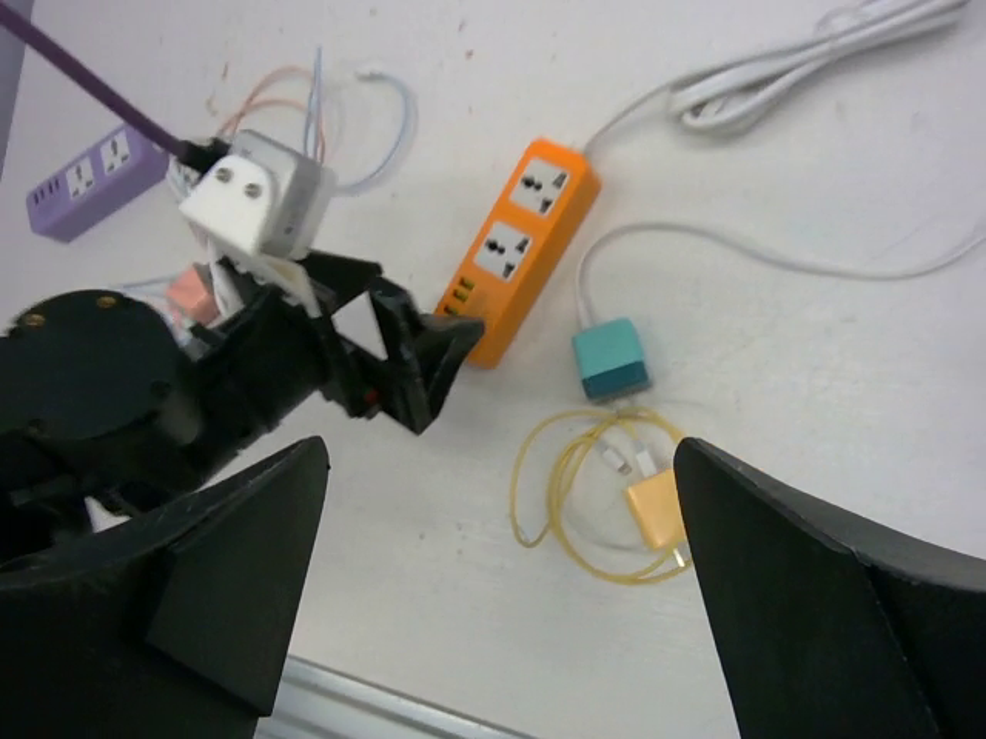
How far would the fingers have to move in a straight line to touch the yellow plug at (652, 499) in millimetres? That's about 239 mm.
By how much, and which way, is the orange socket strip at (543, 207) off to the side of the gripper in millimetres? Maybe 26 mm to the right.
Give me the side offset to the teal plug at (607, 347), measured from the fingertips. Report lengths in millimetres. Roughly 65 mm to the right.
I need the approach-axis distance from the fingertips to the orange socket strip at (543, 207). Report lengths in millimetres. Estimated 263 mm.
How far in the gripper's pointing direction does the teal plug at (607, 347) lie beyond the fingertips in millimetres? The teal plug at (607, 347): 178 mm.
